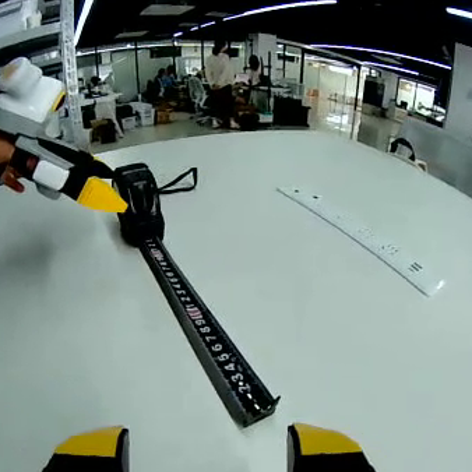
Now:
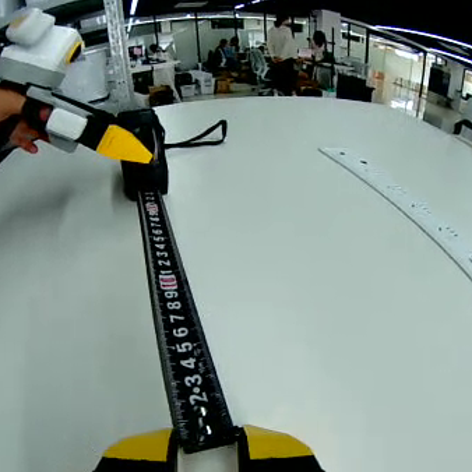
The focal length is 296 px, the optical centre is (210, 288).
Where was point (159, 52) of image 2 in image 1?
[101, 84]
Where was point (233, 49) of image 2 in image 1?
[171, 78]
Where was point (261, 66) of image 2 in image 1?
[200, 94]
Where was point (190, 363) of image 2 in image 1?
[230, 369]
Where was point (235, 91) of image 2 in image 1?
[173, 121]
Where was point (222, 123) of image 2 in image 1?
[193, 170]
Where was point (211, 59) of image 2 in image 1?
[150, 89]
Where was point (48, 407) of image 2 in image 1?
[121, 424]
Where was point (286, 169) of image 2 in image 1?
[254, 211]
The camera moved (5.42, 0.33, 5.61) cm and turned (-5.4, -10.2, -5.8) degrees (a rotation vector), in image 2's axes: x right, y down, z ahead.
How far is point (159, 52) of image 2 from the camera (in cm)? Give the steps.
In image 1: (101, 84)
Lens distortion: too large to triangulate
Depth ≈ 373.6 cm
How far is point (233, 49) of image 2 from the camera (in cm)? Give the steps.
In image 1: (171, 78)
Lens distortion: too large to triangulate
Depth ≈ 432.5 cm
